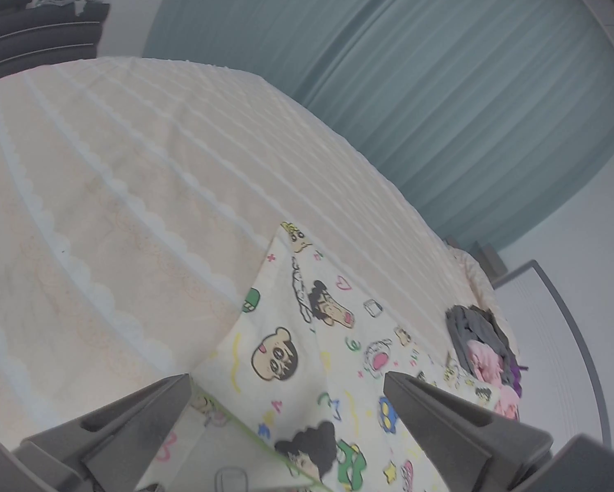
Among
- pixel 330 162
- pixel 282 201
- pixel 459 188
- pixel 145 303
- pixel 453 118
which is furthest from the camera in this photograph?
pixel 459 188

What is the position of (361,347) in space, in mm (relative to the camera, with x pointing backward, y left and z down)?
(-218, -63, 111)

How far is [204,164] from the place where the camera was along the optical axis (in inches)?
9.93

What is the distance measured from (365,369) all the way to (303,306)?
98 millimetres

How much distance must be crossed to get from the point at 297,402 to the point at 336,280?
0.503ft

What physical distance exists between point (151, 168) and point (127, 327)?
6.95 inches

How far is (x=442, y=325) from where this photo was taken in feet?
1.421

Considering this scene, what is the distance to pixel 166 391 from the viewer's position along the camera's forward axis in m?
0.061

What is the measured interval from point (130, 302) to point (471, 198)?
68.52 inches

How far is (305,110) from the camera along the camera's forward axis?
3.203 ft

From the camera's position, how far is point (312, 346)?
0.181 metres

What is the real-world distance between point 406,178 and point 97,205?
152.9 centimetres

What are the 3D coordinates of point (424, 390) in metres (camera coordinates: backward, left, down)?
(-0.063, -0.046, 0.052)

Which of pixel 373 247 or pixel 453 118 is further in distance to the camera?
pixel 453 118

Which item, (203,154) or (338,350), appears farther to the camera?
(203,154)

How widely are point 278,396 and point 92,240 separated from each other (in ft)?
0.616

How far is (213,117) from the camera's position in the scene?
0.357m

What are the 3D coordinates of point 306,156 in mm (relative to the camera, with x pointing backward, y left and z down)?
(-502, 0, -217)

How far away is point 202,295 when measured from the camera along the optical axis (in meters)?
0.152

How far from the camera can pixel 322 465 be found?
10.9 cm

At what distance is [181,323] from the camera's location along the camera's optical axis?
129mm

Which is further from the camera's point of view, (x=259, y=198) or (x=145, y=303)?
(x=259, y=198)

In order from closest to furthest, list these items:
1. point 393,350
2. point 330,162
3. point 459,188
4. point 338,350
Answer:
point 338,350 → point 393,350 → point 330,162 → point 459,188
